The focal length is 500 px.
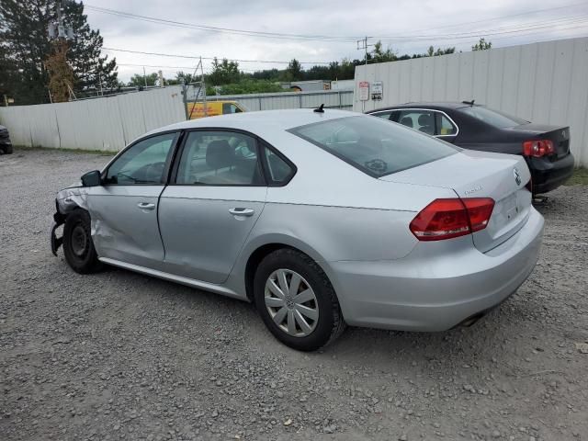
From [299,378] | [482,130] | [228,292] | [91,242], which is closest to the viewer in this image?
[299,378]

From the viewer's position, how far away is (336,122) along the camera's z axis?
367cm

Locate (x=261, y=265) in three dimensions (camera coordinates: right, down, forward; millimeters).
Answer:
(-216, 296, 3291)

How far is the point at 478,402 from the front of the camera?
8.89 feet

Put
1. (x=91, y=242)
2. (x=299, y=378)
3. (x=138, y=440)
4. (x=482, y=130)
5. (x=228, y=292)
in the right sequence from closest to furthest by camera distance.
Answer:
1. (x=138, y=440)
2. (x=299, y=378)
3. (x=228, y=292)
4. (x=91, y=242)
5. (x=482, y=130)

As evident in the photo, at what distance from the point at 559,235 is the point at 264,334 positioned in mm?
3603

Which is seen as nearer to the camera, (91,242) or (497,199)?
(497,199)

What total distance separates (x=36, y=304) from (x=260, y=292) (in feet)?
7.80

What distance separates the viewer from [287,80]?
7794 cm

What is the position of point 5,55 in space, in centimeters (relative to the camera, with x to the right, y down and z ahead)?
(-2781, -1592, 4791)

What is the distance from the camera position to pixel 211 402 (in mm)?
2875

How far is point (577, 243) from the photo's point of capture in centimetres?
502

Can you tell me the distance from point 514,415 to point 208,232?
2228 millimetres

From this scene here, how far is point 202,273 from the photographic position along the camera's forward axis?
147 inches

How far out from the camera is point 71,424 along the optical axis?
2.76m

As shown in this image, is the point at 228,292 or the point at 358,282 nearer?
the point at 358,282

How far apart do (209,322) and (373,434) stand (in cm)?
174

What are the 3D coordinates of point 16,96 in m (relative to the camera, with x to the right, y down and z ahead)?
(-27.31, -12.23, 48.75)

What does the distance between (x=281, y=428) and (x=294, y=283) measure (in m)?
0.87

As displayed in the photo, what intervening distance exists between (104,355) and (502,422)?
2577 mm

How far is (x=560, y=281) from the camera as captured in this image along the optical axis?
4.12 m

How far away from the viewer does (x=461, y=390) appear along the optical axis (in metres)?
2.83

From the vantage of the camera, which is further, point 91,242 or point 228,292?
point 91,242
